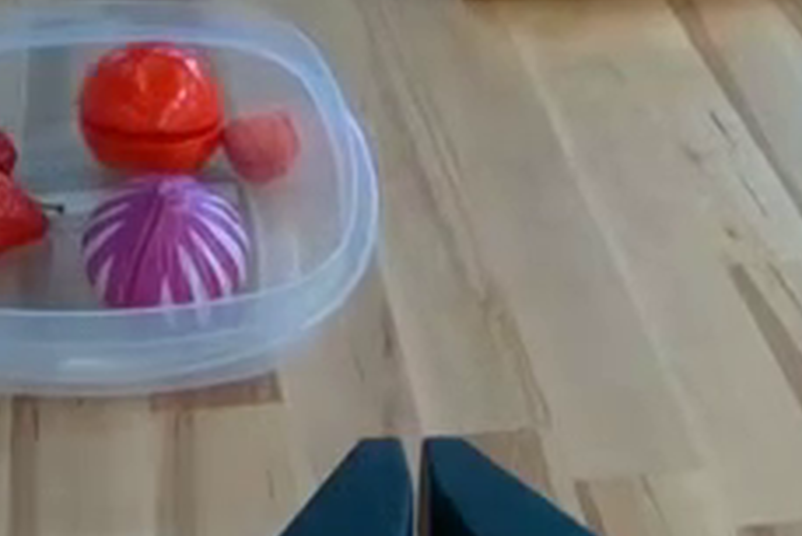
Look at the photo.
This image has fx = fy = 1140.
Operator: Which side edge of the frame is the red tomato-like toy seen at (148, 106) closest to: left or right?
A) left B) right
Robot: A)
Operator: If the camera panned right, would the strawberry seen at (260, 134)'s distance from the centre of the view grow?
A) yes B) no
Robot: A)
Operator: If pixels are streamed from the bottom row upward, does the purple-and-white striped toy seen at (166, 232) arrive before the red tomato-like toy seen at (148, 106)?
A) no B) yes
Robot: B)
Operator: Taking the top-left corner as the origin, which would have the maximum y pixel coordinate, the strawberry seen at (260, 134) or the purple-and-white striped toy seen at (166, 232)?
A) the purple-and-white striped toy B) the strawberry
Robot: A)
